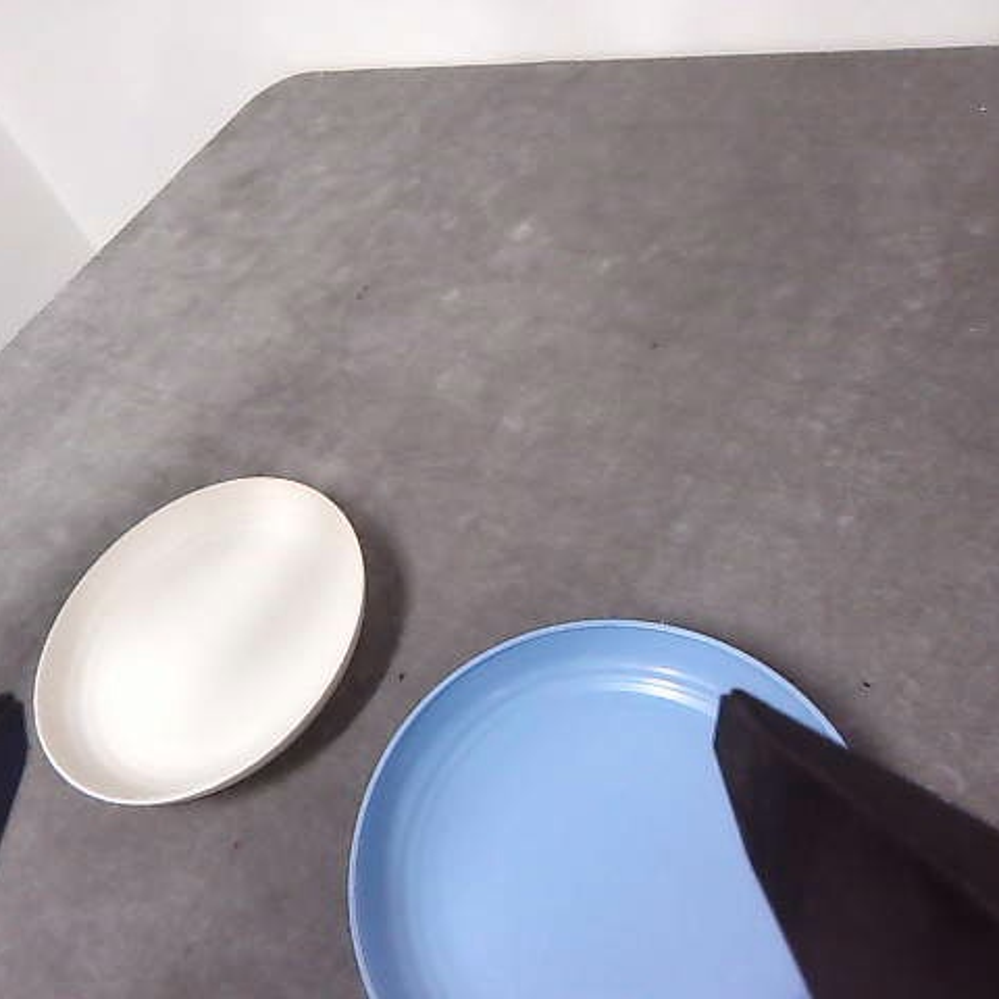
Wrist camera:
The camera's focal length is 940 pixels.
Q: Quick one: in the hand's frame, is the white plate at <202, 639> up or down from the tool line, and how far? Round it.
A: down by 0.19 meters
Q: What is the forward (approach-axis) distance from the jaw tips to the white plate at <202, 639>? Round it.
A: 0.35 meters
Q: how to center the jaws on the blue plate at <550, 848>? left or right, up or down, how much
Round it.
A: right by 0.07 meters; down by 0.20 meters
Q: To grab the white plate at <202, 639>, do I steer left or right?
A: left
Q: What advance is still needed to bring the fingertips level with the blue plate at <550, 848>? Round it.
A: 0.20 meters
